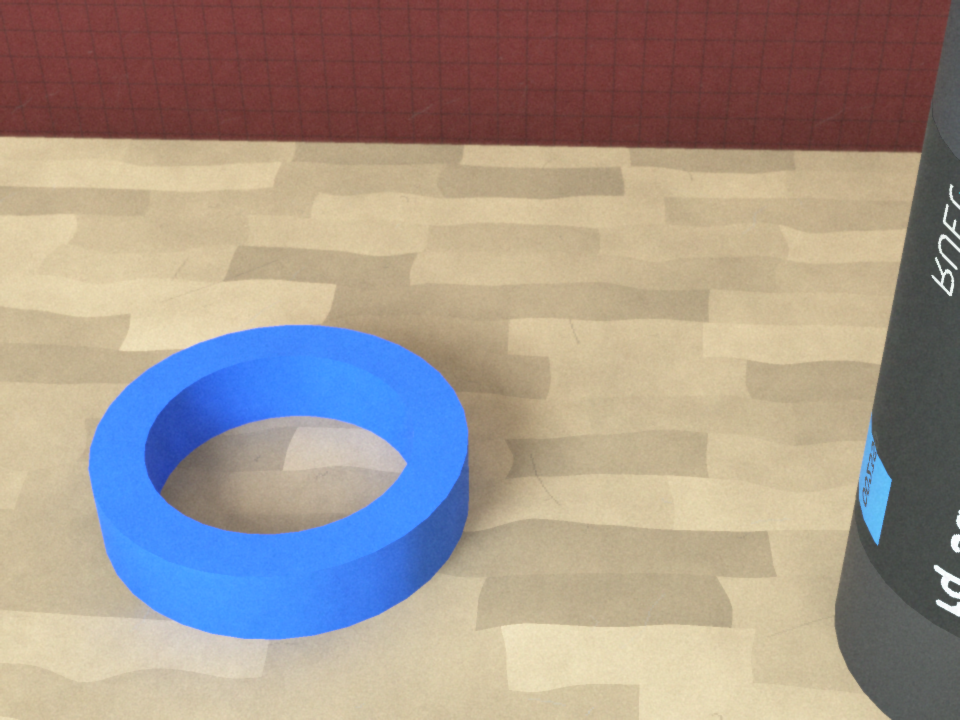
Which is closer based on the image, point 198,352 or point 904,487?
point 904,487

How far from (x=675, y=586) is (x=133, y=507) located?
14.9 centimetres

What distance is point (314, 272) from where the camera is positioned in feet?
1.803

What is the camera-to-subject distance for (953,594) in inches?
14.12

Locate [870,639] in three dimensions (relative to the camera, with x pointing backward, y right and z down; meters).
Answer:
(-0.392, 0.098, 0.070)

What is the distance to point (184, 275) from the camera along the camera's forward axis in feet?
1.801

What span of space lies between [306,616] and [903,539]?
155 millimetres

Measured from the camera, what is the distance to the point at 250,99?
91.1 centimetres

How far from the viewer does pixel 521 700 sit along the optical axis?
1.317 ft

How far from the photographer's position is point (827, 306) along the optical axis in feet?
1.742

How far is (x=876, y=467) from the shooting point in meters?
0.373

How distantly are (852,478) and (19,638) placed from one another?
24.1 cm

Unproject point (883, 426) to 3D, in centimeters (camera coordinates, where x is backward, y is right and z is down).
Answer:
(-36.5, 9.4, 1.5)

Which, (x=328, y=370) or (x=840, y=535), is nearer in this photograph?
(x=840, y=535)

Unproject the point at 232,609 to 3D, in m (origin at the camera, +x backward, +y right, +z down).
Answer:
(-0.412, -0.065, 0.065)

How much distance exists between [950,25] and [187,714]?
245 millimetres

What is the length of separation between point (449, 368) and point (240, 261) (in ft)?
0.317

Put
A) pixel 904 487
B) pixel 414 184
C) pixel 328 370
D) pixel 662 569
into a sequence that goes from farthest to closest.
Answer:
pixel 414 184
pixel 328 370
pixel 662 569
pixel 904 487

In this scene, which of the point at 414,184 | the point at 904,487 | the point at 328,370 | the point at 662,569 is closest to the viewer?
the point at 904,487

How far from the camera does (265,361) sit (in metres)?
0.475

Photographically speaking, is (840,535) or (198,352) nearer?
(840,535)

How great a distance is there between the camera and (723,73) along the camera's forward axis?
885 millimetres

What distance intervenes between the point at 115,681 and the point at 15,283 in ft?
0.621
